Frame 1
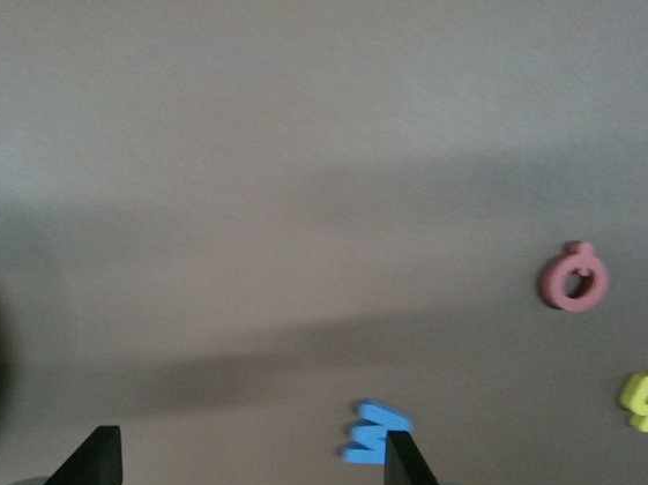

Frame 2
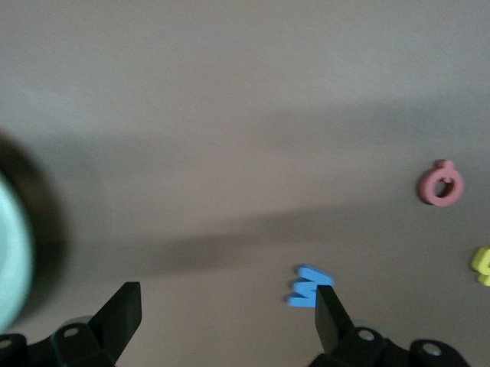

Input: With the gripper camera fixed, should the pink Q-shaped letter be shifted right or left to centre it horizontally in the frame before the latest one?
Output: left
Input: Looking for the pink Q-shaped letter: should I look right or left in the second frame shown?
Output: right
